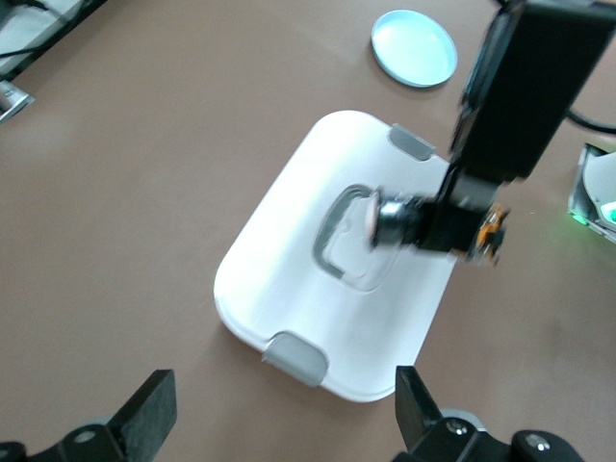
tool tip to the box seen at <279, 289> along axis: 9 inches
